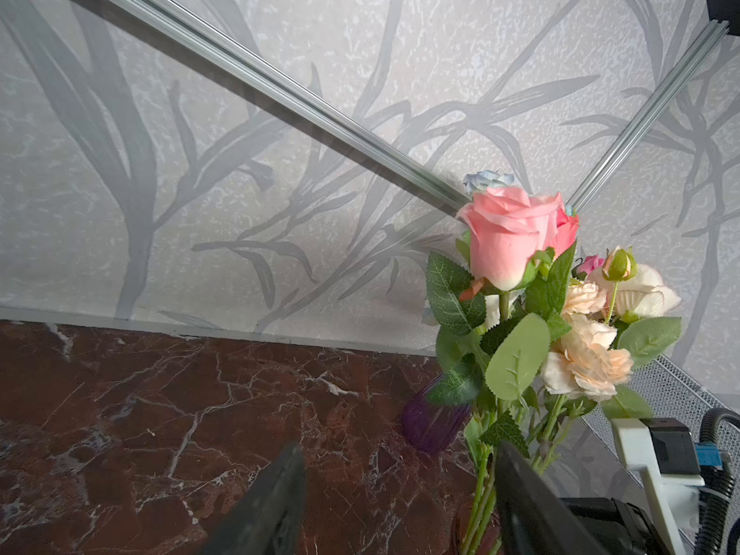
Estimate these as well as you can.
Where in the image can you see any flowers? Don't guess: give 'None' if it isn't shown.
512,235
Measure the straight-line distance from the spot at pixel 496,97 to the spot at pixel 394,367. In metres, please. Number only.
0.569
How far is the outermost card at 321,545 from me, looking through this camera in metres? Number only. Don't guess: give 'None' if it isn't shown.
None
